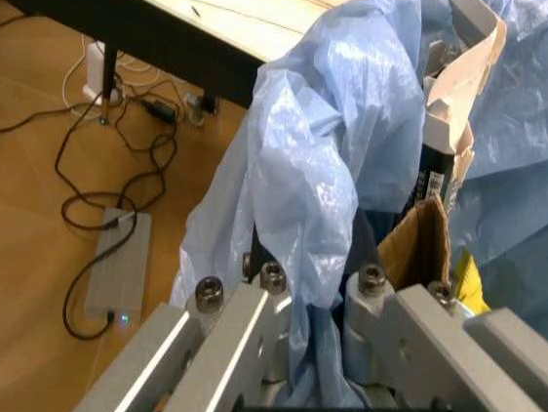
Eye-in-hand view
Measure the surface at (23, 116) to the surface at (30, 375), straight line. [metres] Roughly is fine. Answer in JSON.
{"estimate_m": 0.66}

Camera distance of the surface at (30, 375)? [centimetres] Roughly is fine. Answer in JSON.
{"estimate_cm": 72}

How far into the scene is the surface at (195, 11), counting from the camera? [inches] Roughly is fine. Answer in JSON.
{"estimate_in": 9}

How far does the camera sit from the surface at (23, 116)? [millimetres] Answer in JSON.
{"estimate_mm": 1040}

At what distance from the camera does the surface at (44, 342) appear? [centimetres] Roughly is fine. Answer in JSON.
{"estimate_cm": 76}

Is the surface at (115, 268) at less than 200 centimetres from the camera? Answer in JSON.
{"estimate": true}

